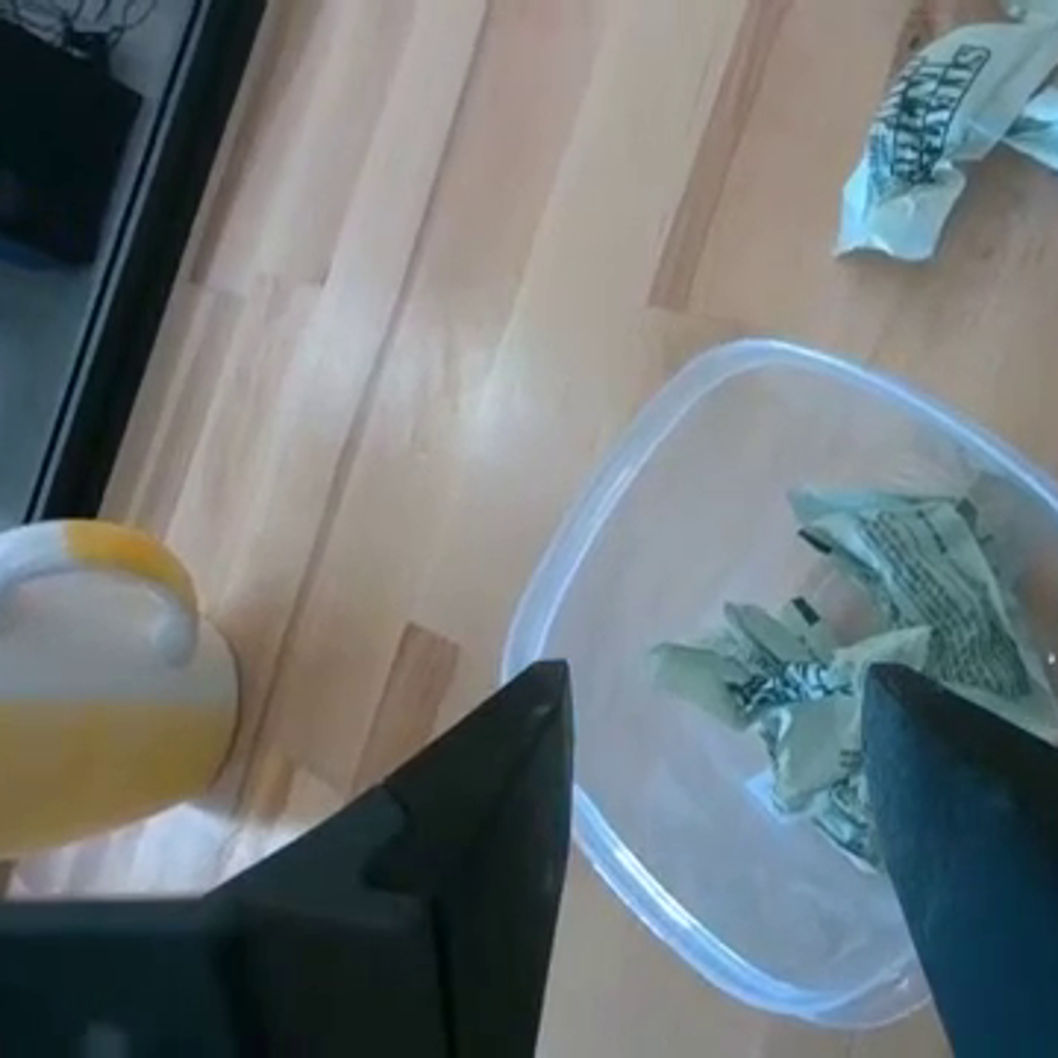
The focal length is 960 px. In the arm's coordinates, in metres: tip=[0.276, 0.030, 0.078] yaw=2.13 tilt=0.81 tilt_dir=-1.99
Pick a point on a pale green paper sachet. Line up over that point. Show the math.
Pale green paper sachet: at (962, 89)
Where the gripper would land: (916, 750)
Gap right in the image ≈ 0.027 m
Gap up in the image ≈ 0.118 m
Image right, in the arm's axes = (cos(yaw), sin(yaw)) = (cos(2.13), sin(2.13)) = (-0.531, 0.848)
Image up, in the arm's axes = (-sin(yaw), cos(yaw)) = (-0.848, -0.531)
Move = gap right · image right + gap up · image up = 0.027 · (-0.531, 0.848) + 0.118 · (-0.848, -0.531) = (-0.114, -0.040) m
New position = tip + move = (0.276, 0.030) + (-0.114, -0.040) = (0.162, -0.010) m
Distance to move = √((-0.114)² + (-0.040)²) = 0.121 m
Lined up before the move (within 0.02 m)? 0.121 ≥ 0.02, so no
